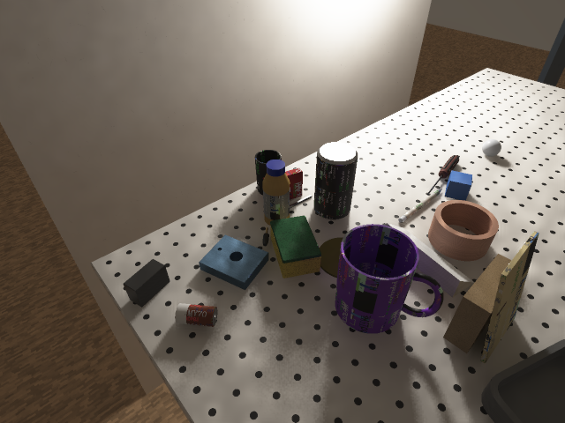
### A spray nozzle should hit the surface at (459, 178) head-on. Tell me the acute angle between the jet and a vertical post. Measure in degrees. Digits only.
2

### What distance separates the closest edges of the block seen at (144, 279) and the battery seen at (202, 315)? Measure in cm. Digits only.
5

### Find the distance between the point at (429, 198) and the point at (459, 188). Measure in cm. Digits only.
6

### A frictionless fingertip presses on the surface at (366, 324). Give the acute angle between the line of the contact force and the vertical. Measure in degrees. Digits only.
88

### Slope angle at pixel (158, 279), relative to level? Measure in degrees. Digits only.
90

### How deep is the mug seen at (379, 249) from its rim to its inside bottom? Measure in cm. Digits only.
10

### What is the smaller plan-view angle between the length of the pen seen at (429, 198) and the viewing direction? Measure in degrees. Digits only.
48

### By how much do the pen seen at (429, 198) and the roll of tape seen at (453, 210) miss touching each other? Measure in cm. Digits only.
4

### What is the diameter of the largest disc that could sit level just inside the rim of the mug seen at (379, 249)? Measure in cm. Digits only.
9

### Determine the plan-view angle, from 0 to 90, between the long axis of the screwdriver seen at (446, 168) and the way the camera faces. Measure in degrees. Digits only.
38

